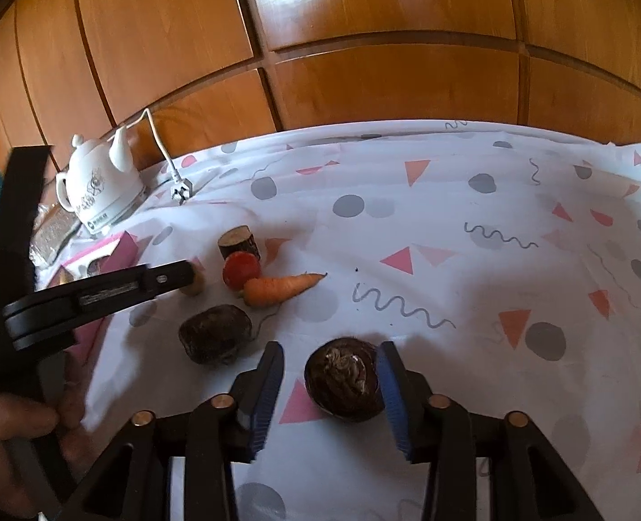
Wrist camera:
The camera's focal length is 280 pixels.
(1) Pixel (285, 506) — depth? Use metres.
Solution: 0.090 m
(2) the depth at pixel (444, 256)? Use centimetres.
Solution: 19.2 cm
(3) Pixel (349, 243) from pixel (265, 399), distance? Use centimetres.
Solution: 15.6 cm
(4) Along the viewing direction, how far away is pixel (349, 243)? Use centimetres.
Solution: 22.1 cm
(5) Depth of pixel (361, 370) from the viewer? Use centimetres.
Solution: 11.9 cm
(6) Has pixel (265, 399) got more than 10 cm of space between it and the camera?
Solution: No
